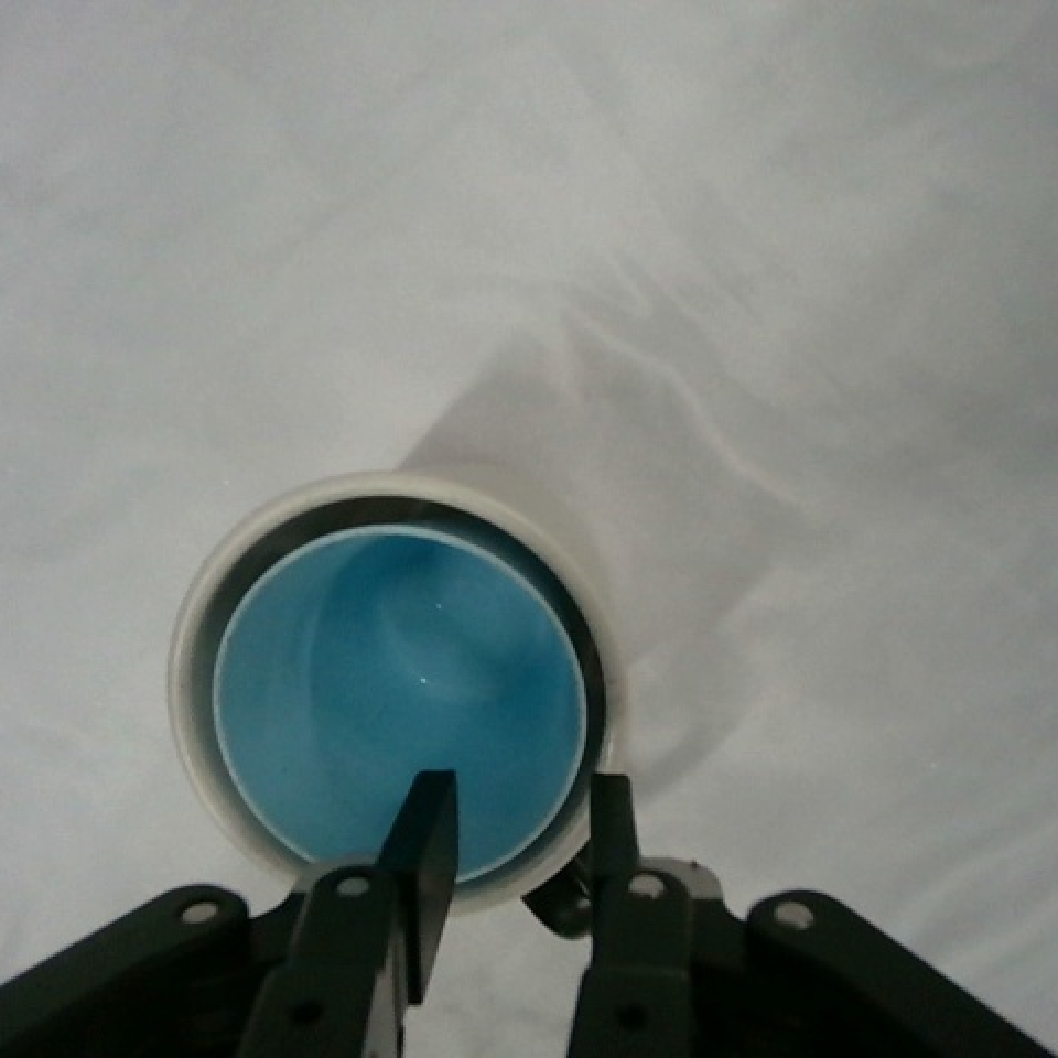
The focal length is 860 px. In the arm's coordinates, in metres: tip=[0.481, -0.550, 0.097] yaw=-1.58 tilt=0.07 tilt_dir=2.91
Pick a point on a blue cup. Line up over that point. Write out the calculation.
Blue cup: at (397, 708)
Where the gripper would land: (527, 809)
Offset right in the picture ≈ -0.037 m
Offset up in the picture ≈ 0.009 m
Picture right, in the arm's axes = (cos(yaw), sin(yaw)) = (cos(-1.58), sin(-1.58)) = (-0.009, -1.000)
Picture up, in the arm's axes = (-sin(yaw), cos(yaw)) = (1.000, -0.009)
Move = offset right × picture right + offset up × picture up = -0.037 × (-0.009, -1.000) + 0.009 × (1.000, -0.009) = (0.009, 0.037) m
Target = tip + move = (0.481, -0.550) + (0.009, 0.037) = (0.490, -0.513) m
Length of the move = √(0.009² + 0.037²) = 0.038 m
Already lined up (within 0.02 m)? 0.038 ≥ 0.02, so no
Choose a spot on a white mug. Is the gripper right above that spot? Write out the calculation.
White mug: at (197, 662)
Where the gripper would land: (527, 809)
Offset right in the picture ≈ -0.065 m
Offset up in the picture ≈ 0.036 m
Picture right, in the arm's axes = (cos(yaw), sin(yaw)) = (cos(-1.58), sin(-1.58)) = (-0.009, -1.000)
Picture up, in the arm's axes = (-sin(yaw), cos(yaw)) = (1.000, -0.009)
Move = offset right × picture right + offset up × picture up = -0.065 × (-0.009, -1.000) + 0.036 × (1.000, -0.009) = (0.037, 0.065) m
Target = tip + move = (0.481, -0.550) + (0.037, 0.065) = (0.518, -0.485) m
Length of the move = √(0.037² + 0.065²) = 0.075 m
Lined up (within 0.02 m)? 0.075 ≥ 0.02, so no
